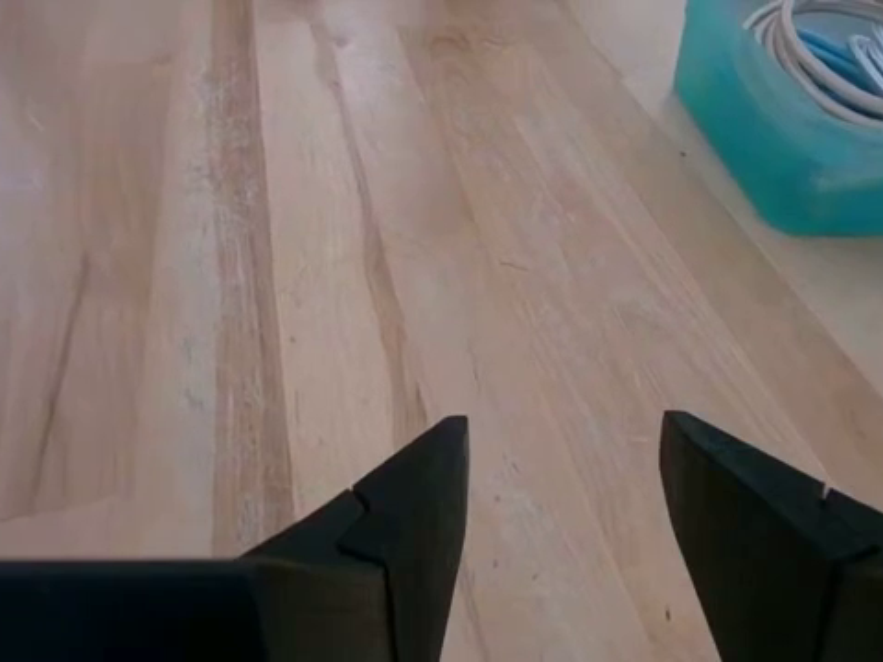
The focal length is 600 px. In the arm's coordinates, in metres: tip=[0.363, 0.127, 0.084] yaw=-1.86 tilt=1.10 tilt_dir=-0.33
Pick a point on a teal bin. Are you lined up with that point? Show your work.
Teal bin: pixel (839, 177)
Going straight down, the gripper lands at: (516, 605)
Error right in the image ≈ 0.162 m
Error up in the image ≈ 0.198 m
Image right, in the arm's axes = (cos(yaw), sin(yaw)) = (cos(-1.86), sin(-1.86)) = (-0.285, -0.958)
Image up, in the arm's axes = (-sin(yaw), cos(yaw)) = (0.958, -0.285)
Move = error right * image right + error up * image up = 0.162 * (-0.285, -0.958) + 0.198 * (0.958, -0.285) = (0.144, -0.212) m
Goal = tip + move = (0.363, 0.127) + (0.144, -0.212) = (0.507, -0.085) m
Distance to move = sqrt(0.144^2 + (-0.212)^2) = 0.256 m
Lined up (within 0.02 m)? 0.256 >= 0.02, so no
